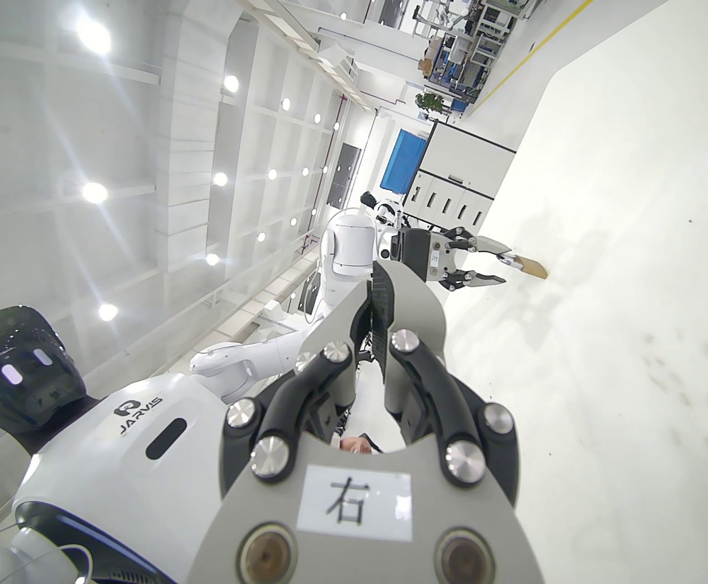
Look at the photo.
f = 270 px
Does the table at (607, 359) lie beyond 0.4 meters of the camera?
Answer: No.
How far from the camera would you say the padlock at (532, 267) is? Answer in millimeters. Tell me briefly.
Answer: Measured from the camera, the padlock at (532, 267) is 342 millimeters away.
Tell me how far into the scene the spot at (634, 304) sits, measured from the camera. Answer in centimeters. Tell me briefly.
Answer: In camera coordinates, the spot at (634, 304) has a depth of 20.2 centimeters.
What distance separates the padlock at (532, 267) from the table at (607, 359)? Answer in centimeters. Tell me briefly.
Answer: The real-world distance between the padlock at (532, 267) and the table at (607, 359) is approximately 15.7 centimeters.
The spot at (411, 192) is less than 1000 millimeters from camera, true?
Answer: No.
